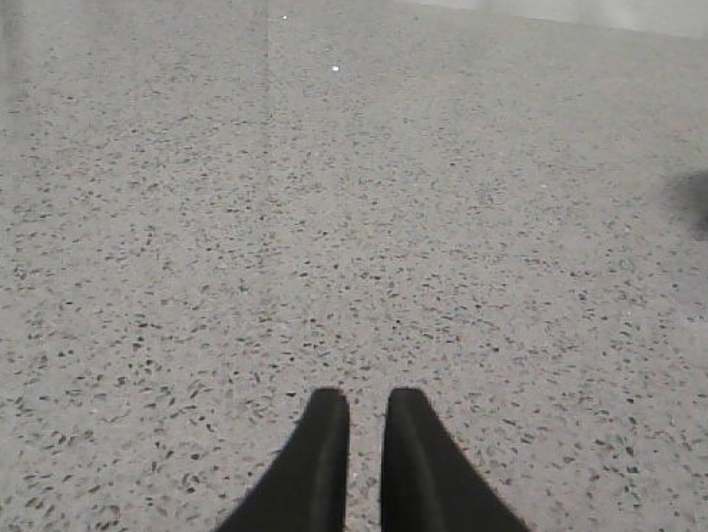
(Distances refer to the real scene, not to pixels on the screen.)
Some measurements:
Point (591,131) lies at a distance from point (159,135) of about 9 inches.
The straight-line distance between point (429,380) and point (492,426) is 1 inch.
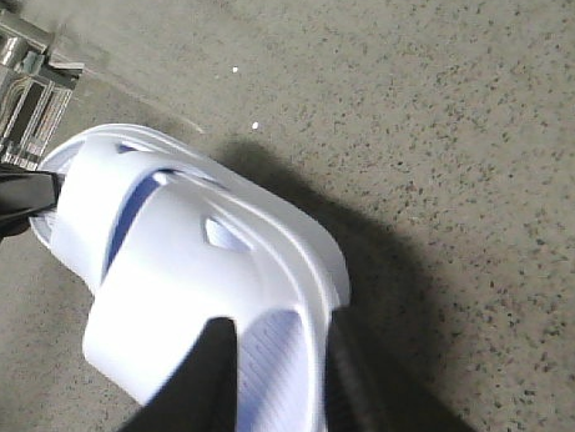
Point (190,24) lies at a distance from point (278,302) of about 18 inches.
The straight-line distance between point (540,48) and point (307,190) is 6 inches.
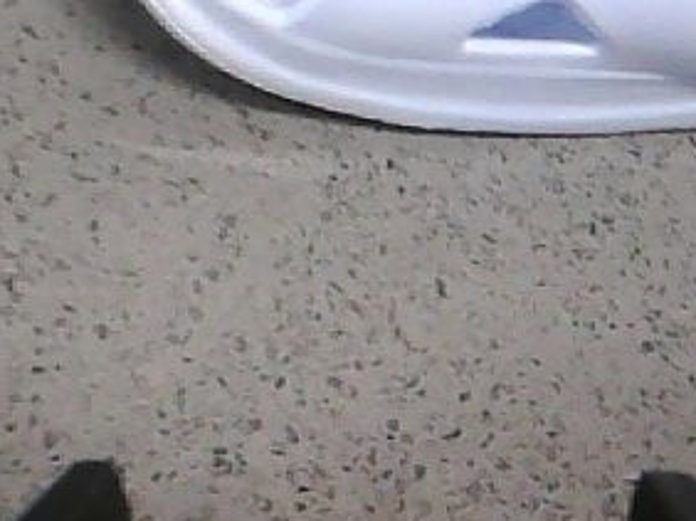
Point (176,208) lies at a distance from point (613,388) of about 4 inches.
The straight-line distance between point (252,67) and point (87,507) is 5 inches.
